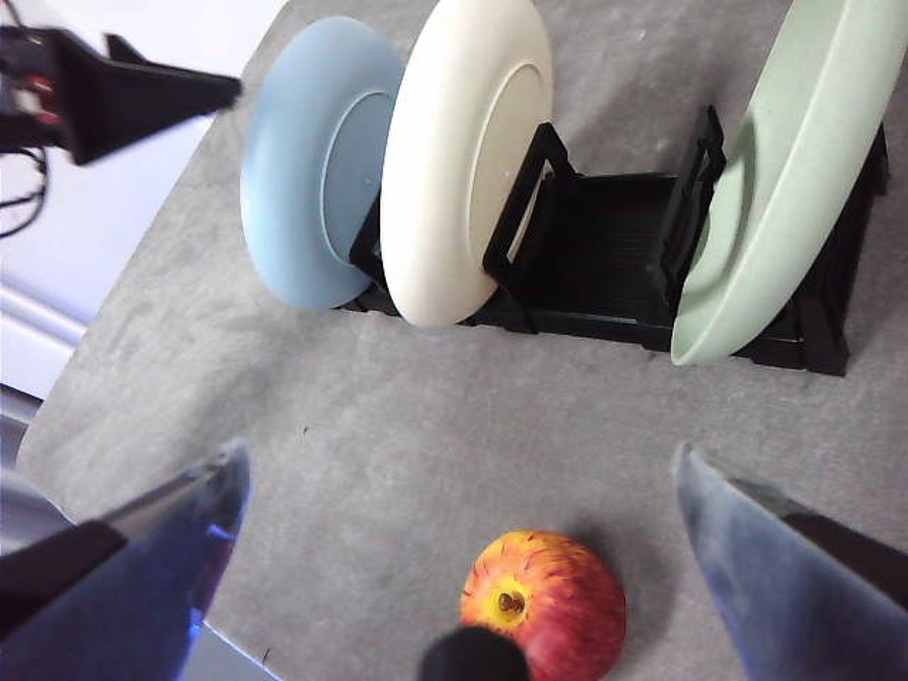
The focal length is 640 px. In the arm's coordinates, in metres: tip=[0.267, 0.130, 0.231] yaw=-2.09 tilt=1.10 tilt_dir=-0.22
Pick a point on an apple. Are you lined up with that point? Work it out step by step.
Apple: at (541, 589)
Going straight down, the gripper lands at: (707, 657)
Gap right in the image ≈ -0.051 m
Gap up in the image ≈ 0.020 m
Image right, in the arm's axes = (cos(yaw), sin(yaw)) = (cos(-2.09), sin(-2.09)) = (-0.496, -0.868)
Image up, in the arm's axes = (-sin(yaw), cos(yaw)) = (0.868, -0.496)
Move = gap right * image right + gap up * image up = -0.051 * (-0.496, -0.868) + 0.020 * (0.868, -0.496) = (0.043, 0.034) m
Goal = tip + move = (0.267, 0.130) + (0.043, 0.034) = (0.310, 0.164) m
Distance to move = sqrt(0.043^2 + 0.034^2) = 0.055 m
Lined up (within 0.02 m)? 0.055 >= 0.02, so no
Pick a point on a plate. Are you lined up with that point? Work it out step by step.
Plate: at (474, 100)
Going straight down, the gripper lands at: (707, 657)
Gap right in the image ≈ -0.021 m
Gap up in the image ≈ 0.209 m
Image right, in the arm's axes = (cos(yaw), sin(yaw)) = (cos(-2.09), sin(-2.09)) = (-0.496, -0.868)
Image up, in the arm's axes = (-sin(yaw), cos(yaw)) = (0.868, -0.496)
Move = gap right * image right + gap up * image up = -0.021 * (-0.496, -0.868) + 0.209 * (0.868, -0.496) = (0.192, -0.085) m
Goal = tip + move = (0.267, 0.130) + (0.192, -0.085) = (0.459, 0.045) m
Distance to move = sqrt(0.192^2 + (-0.085)^2) = 0.210 m
Lined up (within 0.02 m)? 0.210 >= 0.02, so no
